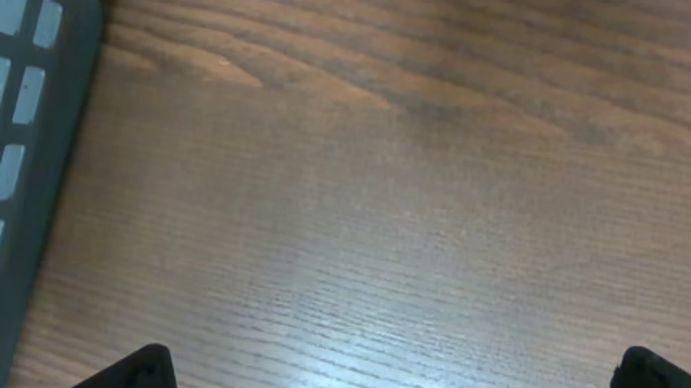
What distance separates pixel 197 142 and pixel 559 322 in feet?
0.70

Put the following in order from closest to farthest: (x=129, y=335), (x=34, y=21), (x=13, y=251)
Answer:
(x=34, y=21) → (x=13, y=251) → (x=129, y=335)

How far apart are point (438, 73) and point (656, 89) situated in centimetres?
10.9

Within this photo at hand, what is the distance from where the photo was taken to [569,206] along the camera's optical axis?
0.837ft

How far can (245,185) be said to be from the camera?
0.29m

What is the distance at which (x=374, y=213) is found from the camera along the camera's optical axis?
275 millimetres

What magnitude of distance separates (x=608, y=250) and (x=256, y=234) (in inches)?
7.18

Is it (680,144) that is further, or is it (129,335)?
(129,335)

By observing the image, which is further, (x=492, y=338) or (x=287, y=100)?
(x=287, y=100)

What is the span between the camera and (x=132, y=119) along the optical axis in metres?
0.30

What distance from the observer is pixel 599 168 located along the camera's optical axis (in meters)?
0.25

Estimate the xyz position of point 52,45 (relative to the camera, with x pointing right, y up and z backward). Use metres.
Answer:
(-0.137, 0.069, -0.256)

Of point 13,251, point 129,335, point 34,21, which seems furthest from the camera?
point 129,335

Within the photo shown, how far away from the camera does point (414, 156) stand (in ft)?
0.89

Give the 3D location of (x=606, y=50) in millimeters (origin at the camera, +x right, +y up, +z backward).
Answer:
(131, 72, -251)

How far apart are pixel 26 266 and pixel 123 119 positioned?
9.3cm

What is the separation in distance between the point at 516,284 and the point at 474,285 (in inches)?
0.84

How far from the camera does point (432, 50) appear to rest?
0.880 ft

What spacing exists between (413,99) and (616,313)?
0.15 meters

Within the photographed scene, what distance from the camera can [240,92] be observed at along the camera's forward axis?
289mm

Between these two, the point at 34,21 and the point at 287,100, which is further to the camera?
the point at 287,100

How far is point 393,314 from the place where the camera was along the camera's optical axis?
0.27m

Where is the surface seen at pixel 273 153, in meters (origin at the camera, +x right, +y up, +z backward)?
(-0.038, 0.022, -0.286)
